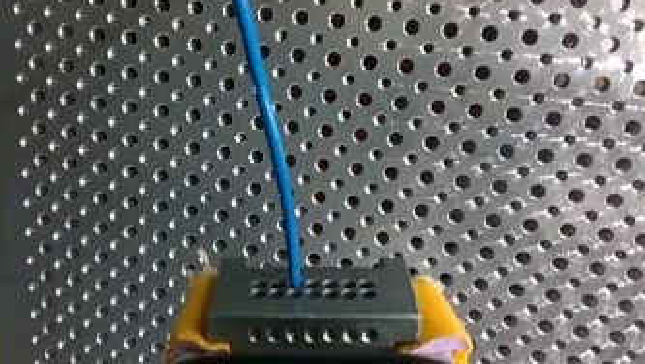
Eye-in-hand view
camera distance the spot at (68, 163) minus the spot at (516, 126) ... 5 centimeters
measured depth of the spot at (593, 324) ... 34 centimeters
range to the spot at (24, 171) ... 37 centimeters
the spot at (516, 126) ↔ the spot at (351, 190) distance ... 10 centimeters
